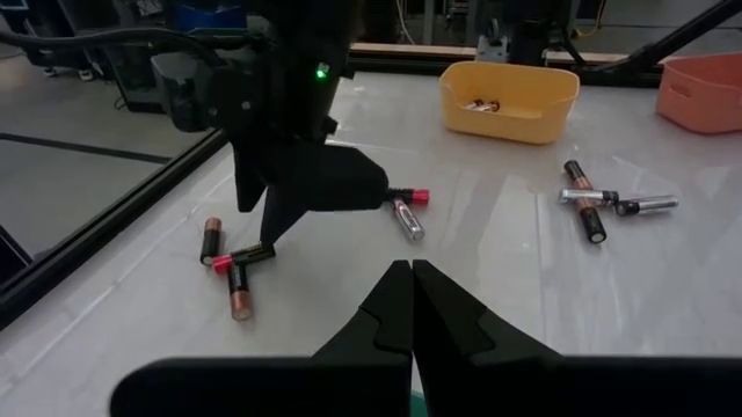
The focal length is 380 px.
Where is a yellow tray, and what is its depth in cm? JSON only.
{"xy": [535, 92], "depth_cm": 48.3}
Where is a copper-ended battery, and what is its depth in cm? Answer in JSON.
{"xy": [594, 227], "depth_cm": 31.0}
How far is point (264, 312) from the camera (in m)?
0.270
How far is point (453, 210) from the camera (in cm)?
35.4
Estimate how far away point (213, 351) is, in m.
0.246
